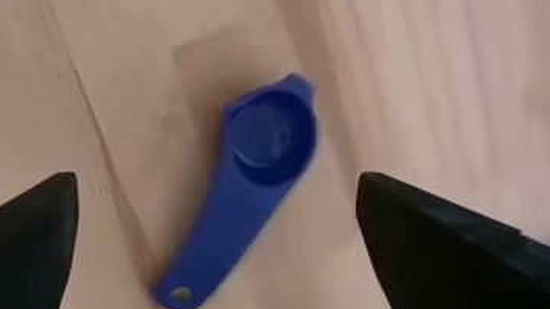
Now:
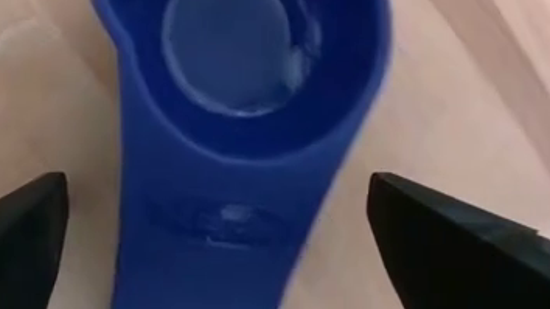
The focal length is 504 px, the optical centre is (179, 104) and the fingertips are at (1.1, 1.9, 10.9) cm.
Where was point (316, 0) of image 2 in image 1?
[291, 127]
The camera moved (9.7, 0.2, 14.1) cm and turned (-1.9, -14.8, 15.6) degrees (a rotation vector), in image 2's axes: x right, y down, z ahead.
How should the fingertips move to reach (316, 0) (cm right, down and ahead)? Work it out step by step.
In image 1: (291, 127)
Lens distortion: small
Corrected for the turn = (291, 127) rotated by (1.9, 14.8, -15.6) degrees = (438, 59)
Shift in x = 438 - 316 = 122 px
Pixels from centre = 438 - 179 = 259 px
Depth = (focal length * move right - pixels from centre * move ahead) / shift = (504 * 9.7 - 259 * 14.1) / 122 = (4888.8 - 3651.9) / 122 = 1236.9 / 122 = 10.1 cm
Right of the camera = (x - centre x) * depth / focal length = (316 - 179) * 10.1 / 504 = 2.7 cm
Down from the camera = (y - centre y) * depth / focal length = (0 - 104) * 10.1 / 504 = -2.1 cm
From the fingertips = (right, down, depth) - fingertips = (2.7, -2.1, 10.1) - (1.1, 1.9, 10.9) = (1.6, -4.0, -0.8) cm
If I closed now, would that point be between the fingertips? no
